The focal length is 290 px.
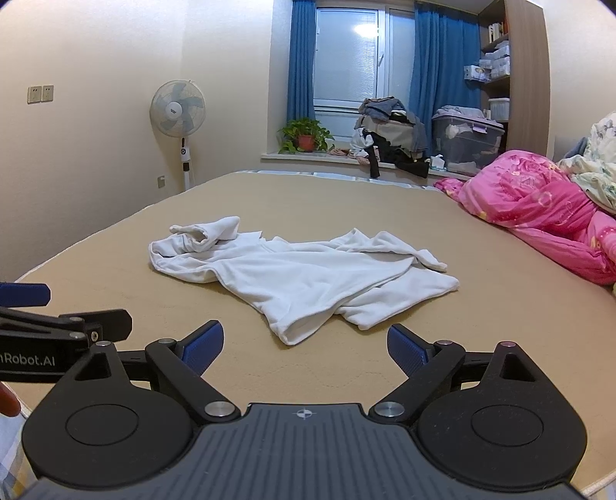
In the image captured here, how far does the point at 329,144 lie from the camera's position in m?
2.384

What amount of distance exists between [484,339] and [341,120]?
2573 mm

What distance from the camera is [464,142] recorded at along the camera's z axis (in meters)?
1.806

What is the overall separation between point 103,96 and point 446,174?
2419 mm

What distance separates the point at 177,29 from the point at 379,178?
6.859ft

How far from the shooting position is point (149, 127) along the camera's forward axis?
1771 mm

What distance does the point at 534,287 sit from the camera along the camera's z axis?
20.26 inches

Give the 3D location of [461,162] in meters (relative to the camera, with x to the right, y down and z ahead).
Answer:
(1.183, -0.732, 1.891)

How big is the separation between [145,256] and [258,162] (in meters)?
1.745

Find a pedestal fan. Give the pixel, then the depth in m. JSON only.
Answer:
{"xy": [178, 115], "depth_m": 1.722}

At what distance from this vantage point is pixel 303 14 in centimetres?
204.9

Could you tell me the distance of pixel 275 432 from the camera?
0.051 meters

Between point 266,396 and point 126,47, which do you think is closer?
point 266,396

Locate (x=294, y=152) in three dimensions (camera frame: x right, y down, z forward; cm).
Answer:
(-9.0, -84.9, 220.0)

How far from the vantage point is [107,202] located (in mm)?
1578

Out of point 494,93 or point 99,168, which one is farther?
point 494,93

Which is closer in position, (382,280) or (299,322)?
(299,322)

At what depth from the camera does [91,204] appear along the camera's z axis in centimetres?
143.6
